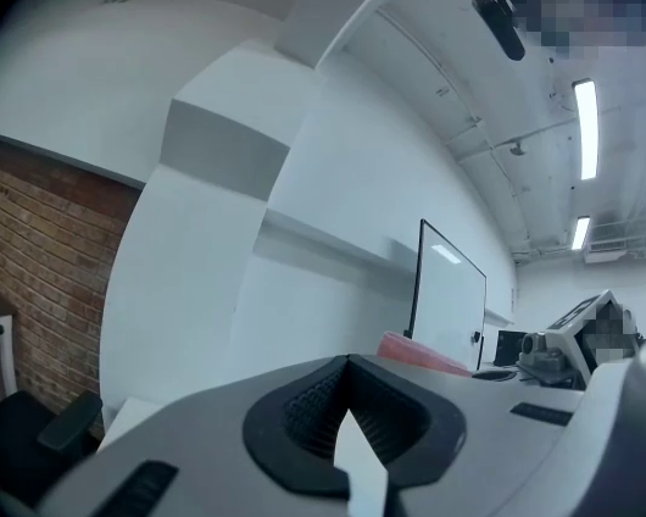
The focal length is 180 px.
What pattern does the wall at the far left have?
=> Rows of reddish-brown bricks
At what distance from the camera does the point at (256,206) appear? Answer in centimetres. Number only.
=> 59.8
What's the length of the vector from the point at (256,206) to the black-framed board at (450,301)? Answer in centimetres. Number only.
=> 113.2
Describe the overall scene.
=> This is a wide-angle indoor view of a room with white walls, a section of brick wall on the left and a white ceiling with lit fixtures. A dark gripper is at the bottom in front of a pale surface, with a pinkish object just beyond it. A whiteboard stands near the wall, with electronic-looking equipment to the right and part of a black chair at the lower left.
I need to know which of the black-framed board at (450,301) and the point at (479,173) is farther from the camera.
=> point at (479,173)
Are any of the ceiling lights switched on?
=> Yes, the long ceiling lights on the right are glowing.
